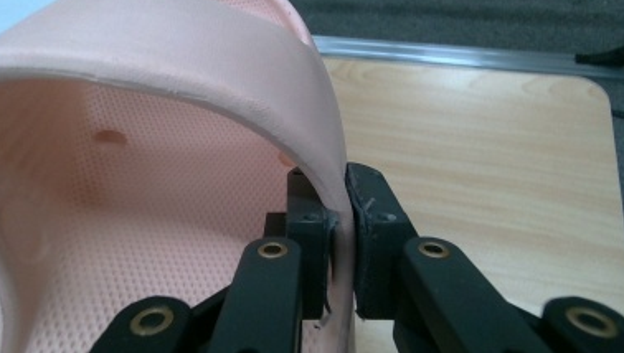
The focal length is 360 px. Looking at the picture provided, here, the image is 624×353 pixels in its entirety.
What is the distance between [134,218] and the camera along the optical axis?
16.6cm

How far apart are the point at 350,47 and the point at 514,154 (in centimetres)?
104.5

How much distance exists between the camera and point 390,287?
0.080 metres

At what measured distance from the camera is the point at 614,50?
1050mm

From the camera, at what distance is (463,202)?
26.8cm

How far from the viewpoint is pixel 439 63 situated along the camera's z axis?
1163 mm

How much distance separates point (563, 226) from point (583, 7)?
133.6 centimetres

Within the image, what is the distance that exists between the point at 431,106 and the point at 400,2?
3.897 ft

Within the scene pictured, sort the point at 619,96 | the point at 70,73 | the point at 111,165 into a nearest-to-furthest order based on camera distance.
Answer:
the point at 70,73 < the point at 111,165 < the point at 619,96

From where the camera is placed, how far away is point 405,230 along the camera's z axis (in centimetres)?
7.8

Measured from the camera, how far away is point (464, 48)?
3.863ft

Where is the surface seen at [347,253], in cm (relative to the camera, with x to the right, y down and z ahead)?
(0.9, 1.9, 8.7)

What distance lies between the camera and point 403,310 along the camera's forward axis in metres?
0.077

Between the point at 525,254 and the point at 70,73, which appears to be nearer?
the point at 70,73

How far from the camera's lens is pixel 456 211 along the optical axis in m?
0.265

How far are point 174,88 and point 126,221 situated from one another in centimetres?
11.8

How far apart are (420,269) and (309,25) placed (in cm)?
139.0

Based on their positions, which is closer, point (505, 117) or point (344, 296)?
point (344, 296)

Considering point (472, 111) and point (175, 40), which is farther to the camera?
point (472, 111)

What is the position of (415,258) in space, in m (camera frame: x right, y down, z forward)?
(0.020, 0.016, 0.071)

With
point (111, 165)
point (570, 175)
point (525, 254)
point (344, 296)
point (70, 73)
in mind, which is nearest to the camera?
point (70, 73)

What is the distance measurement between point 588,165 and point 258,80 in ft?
0.938

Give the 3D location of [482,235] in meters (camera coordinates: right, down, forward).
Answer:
(0.120, 0.041, 0.255)
